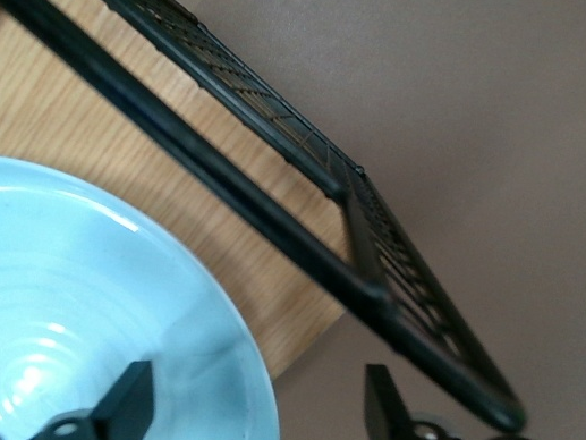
Query: Checking: how far is the spot at pixel <563, 57> from my camera right now (inches)? Number only.
Result: 10.7
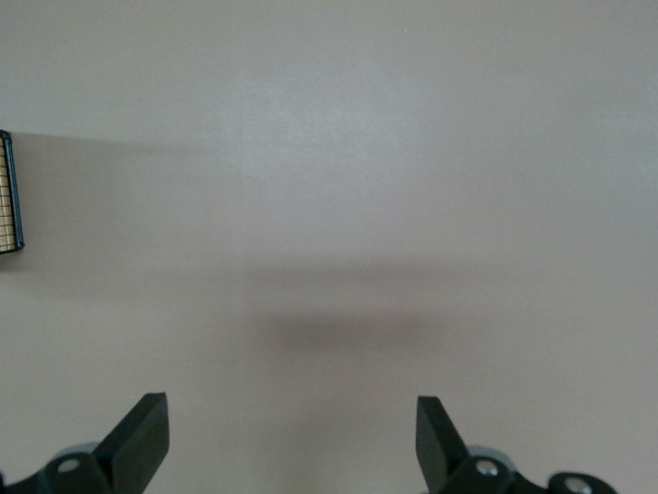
Query: Checking: how far is the spot at pixel <245, 137> from my camera right now (inches)? Number only.
Result: 21.6
